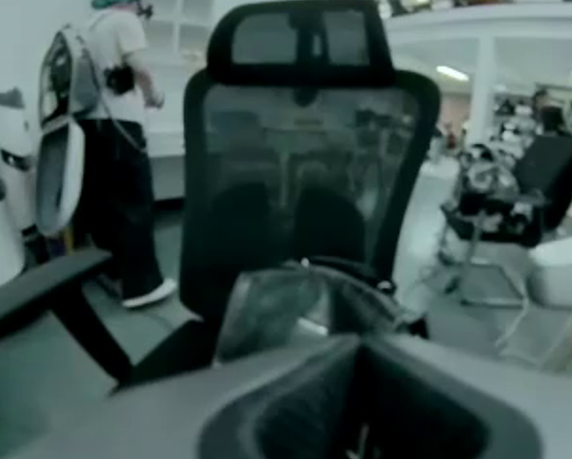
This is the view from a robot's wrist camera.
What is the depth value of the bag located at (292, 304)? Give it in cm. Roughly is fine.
Approx. 35 centimetres
